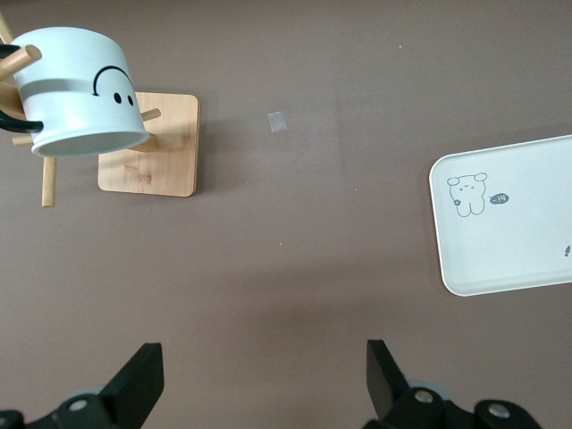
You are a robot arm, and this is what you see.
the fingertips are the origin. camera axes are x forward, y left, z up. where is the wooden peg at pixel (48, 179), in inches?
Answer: 6.3, 8.5, 3.9
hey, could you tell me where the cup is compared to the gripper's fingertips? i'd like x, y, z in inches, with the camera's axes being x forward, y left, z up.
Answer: 4.2, 6.2, 6.4
